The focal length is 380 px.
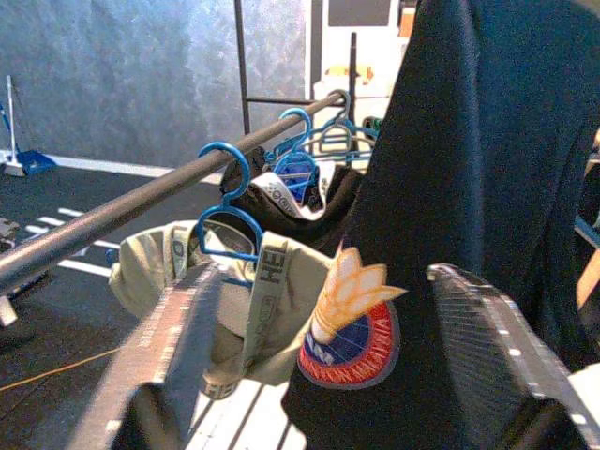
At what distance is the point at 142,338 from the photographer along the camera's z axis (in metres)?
0.075

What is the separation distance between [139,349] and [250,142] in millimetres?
349

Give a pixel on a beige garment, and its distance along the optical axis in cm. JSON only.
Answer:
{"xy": [273, 291], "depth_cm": 37.6}

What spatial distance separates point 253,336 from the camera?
0.382m

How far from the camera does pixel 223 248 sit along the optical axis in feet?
1.389

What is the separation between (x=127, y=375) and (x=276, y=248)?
299mm

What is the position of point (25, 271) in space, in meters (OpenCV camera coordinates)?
(-0.131, 0.023, 0.181)

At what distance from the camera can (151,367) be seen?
0.068 metres

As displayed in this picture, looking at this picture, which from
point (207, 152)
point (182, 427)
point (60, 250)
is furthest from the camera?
point (207, 152)

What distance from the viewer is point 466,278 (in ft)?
0.331

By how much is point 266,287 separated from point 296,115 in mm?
260

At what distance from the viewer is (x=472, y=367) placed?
86mm

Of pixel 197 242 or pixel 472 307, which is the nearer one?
pixel 472 307

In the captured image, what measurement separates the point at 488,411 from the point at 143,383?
6.8 centimetres

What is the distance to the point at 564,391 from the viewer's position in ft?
0.221

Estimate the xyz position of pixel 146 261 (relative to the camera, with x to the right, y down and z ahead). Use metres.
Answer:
(-0.165, 0.040, 0.405)

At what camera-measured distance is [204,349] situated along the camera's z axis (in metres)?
0.087

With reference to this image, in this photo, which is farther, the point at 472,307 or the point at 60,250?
the point at 60,250
